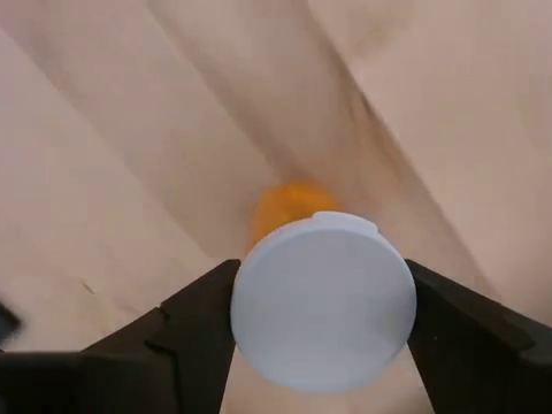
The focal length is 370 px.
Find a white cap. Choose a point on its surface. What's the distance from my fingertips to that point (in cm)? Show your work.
Where the fingertips would meet: at (323, 270), depth ≈ 10.9 cm
White cap: at (324, 303), depth ≈ 8.2 cm
Ahead = object depth − fingertip depth = 8.2 − 10.9 = -2.7 cm
Right of the fingertips ≈ -0.2 cm
Down from the fingertips ≈ 0.3 cm
Total distance = √(ahead² + right² + down²) = √((-2.7)² + (-0.2)² + 0.3²) = 2.7 cm
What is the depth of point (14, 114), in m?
0.14
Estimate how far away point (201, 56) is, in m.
0.14
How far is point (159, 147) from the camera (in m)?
0.15
